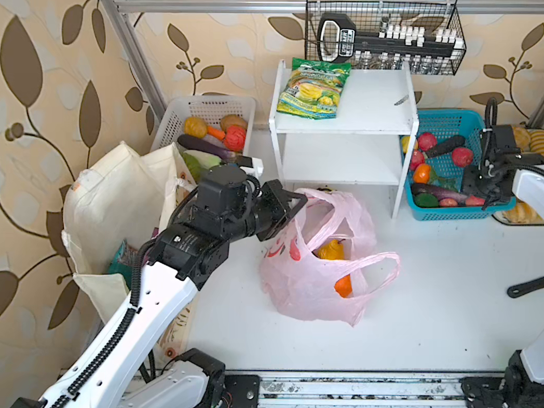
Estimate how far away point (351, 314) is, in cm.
72.4
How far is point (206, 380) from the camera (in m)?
0.635
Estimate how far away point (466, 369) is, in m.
0.784
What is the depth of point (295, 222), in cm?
67.5
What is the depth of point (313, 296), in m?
0.694
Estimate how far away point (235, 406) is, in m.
0.743
